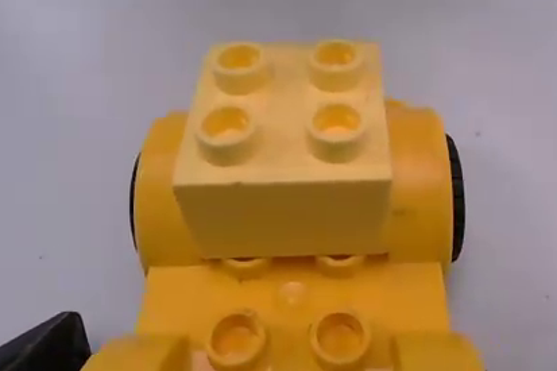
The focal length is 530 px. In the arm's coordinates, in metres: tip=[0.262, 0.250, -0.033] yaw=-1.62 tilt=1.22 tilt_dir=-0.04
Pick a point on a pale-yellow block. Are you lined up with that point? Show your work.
Pale-yellow block: at (282, 172)
Where the gripper would land if lowered straight down: (343, 339)
Offset right in the picture ~ -0.009 m
Offset up in the picture ~ 0.012 m
Picture right, in the arm's axes = (cos(yaw), sin(yaw)) = (cos(-1.62), sin(-1.62)) = (-0.049, -0.999)
Picture up, in the arm's axes = (-sin(yaw), cos(yaw)) = (0.999, -0.049)
Move = offset right * picture right + offset up * picture up = -0.009 * (-0.049, -0.999) + 0.012 * (0.999, -0.049) = (0.012, 0.008) m
Target = tip + move = (0.262, 0.250) + (0.012, 0.008) = (0.274, 0.258) m
Distance to move = sqrt(0.012**2 + 0.008**2) = 0.014 m
Lined up (within 0.02 m)? 0.014 < 0.02, so yes
